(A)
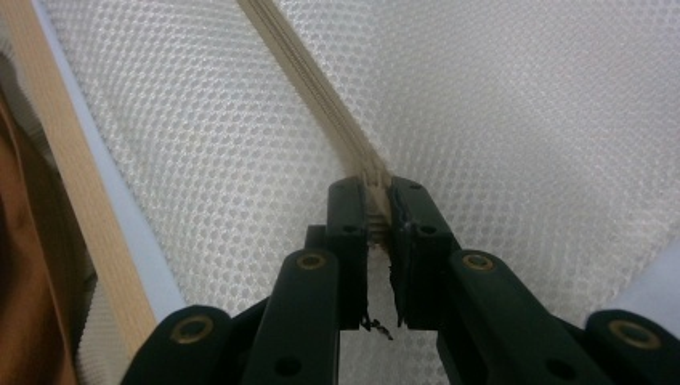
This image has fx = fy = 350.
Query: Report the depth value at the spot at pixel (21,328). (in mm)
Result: roughly 181 millimeters
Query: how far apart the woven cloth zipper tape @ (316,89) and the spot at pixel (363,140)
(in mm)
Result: roughly 26 millimeters
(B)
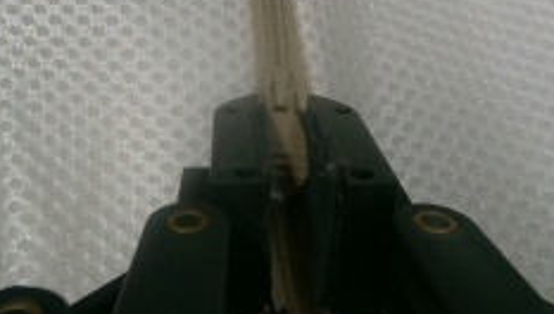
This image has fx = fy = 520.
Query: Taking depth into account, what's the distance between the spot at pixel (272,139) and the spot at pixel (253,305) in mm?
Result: roughly 32 millimeters
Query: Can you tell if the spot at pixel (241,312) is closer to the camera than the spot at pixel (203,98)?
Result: yes
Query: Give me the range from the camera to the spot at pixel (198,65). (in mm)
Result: roughly 107 millimeters
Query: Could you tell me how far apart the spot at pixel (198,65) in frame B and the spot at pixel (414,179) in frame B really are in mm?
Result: roughly 52 millimeters
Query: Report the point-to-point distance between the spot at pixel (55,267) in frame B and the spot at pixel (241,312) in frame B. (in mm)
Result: roughly 44 millimeters
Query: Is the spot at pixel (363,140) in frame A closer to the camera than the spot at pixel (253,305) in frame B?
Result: no
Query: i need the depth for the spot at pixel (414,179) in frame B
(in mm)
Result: roughly 113 millimeters
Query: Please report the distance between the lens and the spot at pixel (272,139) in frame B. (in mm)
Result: roughly 98 millimeters
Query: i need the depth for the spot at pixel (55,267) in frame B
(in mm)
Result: roughly 100 millimeters
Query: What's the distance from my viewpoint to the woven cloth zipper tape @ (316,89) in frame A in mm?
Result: roughly 122 millimeters
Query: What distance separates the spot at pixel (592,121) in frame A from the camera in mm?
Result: roughly 123 millimeters
